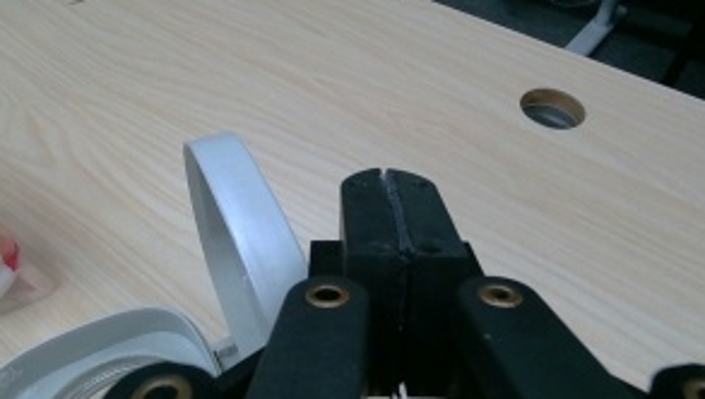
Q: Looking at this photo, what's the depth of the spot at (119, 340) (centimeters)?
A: 18.1cm, roughly.
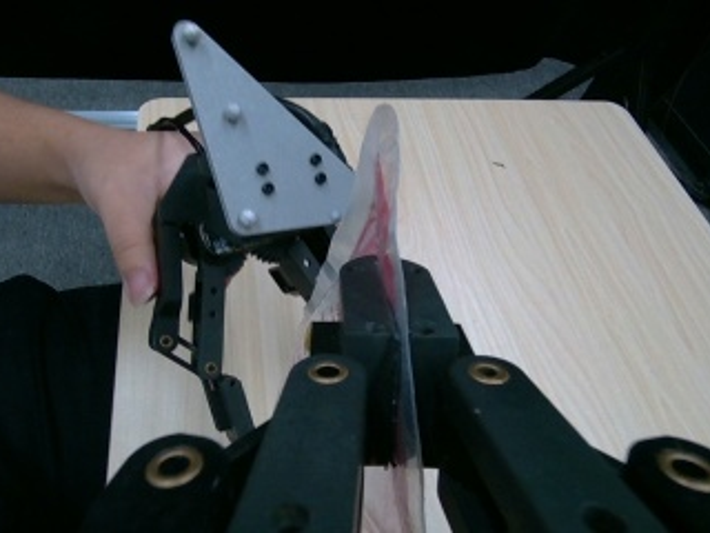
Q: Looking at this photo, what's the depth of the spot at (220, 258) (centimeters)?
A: 21.1cm, roughly.
